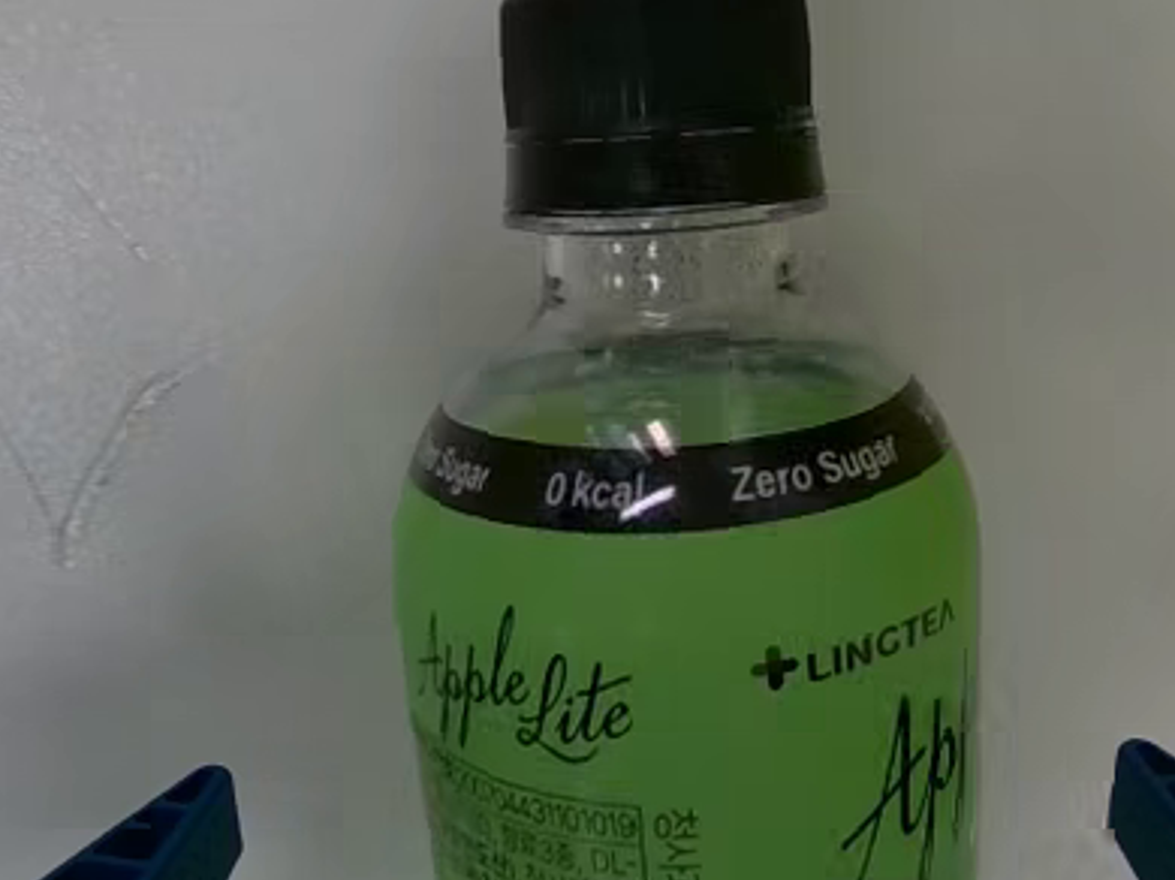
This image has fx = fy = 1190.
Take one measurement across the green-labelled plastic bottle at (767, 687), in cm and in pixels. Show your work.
Physical size ≈ 5.7 cm
Endpoints: (408, 687), (977, 687)
Size in pixels = 977 − 408 = 569 px
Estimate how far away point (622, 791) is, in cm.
10.5
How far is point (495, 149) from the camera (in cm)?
14.6
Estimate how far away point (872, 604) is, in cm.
10.5
